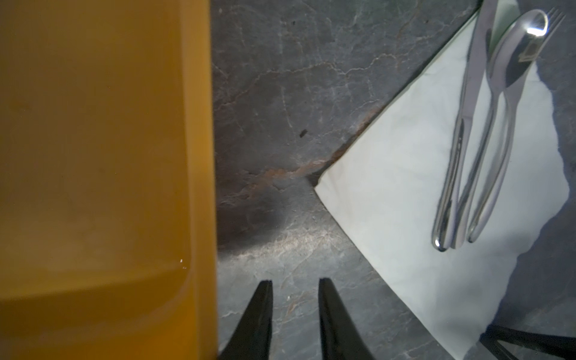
**Question:** Range to the spot at (408, 109)?
Options: 28 centimeters | 14 centimeters
**Answer:** 14 centimeters

**Question:** In this picture, how far from the camera is the spot at (305, 92)?
Options: 7 centimeters | 12 centimeters | 4 centimeters | 21 centimeters
**Answer:** 12 centimeters

**Question:** What is the depth separation between the spot at (157, 91) and the spot at (509, 307), the farther of the two?
Options: 11 centimeters | 8 centimeters
**Answer:** 11 centimeters

**Question:** Please compute the straight-line distance between the spot at (453, 144) and the spot at (509, 307).
Options: 11 centimeters | 6 centimeters | 33 centimeters | 19 centimeters
**Answer:** 19 centimeters

